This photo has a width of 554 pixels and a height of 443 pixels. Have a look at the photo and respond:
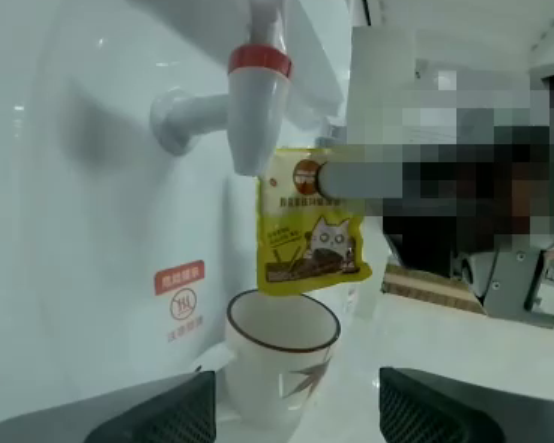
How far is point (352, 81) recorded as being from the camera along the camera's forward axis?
1.270 m

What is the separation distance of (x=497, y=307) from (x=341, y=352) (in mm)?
1018

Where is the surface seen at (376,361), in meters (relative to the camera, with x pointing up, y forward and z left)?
(-0.639, 0.859, -0.456)

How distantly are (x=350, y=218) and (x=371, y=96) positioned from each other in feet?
4.579

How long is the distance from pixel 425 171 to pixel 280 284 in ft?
0.365

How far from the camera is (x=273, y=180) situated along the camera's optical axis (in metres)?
0.138

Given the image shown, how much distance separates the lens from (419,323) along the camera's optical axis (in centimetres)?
124.7

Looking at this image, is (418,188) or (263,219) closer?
(418,188)

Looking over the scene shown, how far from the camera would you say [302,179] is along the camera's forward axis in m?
0.139

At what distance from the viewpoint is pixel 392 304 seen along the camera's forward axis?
155.5 centimetres

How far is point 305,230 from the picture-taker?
0.144m

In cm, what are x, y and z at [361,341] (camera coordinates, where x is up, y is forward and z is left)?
(-62.1, 102.0, -43.6)

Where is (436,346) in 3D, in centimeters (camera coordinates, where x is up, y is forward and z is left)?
(-68.7, 98.0, -90.9)

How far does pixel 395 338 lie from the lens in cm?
105.5

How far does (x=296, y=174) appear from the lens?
0.455 feet

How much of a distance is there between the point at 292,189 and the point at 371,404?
2.884 ft

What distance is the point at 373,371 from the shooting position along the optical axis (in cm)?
78.4

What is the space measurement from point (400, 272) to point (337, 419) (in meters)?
1.796

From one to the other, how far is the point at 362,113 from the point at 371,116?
0.056m

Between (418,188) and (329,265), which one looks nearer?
(418,188)
